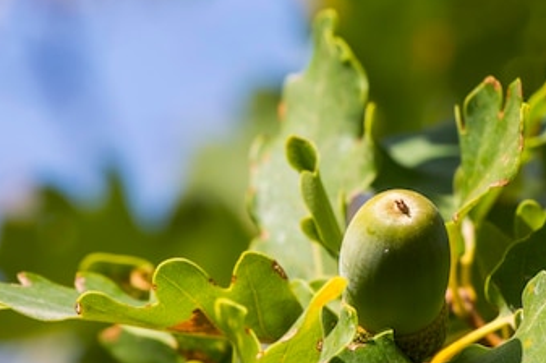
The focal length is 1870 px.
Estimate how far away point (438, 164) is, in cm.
34.4
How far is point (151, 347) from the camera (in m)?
0.332
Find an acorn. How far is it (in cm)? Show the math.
Pixel: (399, 271)
Edges: (386, 192), (415, 362)
Size in the image = √((415 − 386)² + (362 − 192)²) = 172 px
Physical size ≈ 2.4 cm
Distance = focal length × physical size / size in the image = 1870 × 2.4 / 172 = 26.1 cm
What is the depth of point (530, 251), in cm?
27.6
